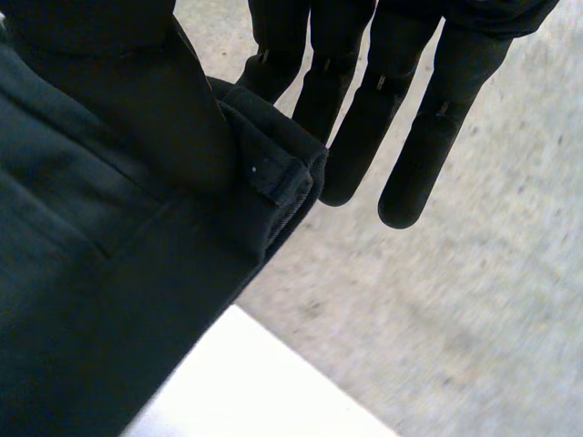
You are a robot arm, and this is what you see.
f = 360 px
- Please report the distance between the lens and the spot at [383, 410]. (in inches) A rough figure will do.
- 20 in
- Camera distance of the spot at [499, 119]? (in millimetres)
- 463 mm
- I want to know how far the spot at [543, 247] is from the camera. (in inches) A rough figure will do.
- 18 in
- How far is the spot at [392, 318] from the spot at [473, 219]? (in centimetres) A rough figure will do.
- 17 cm
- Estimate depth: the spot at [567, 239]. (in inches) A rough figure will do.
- 17 in
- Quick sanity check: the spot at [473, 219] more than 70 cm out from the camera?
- no
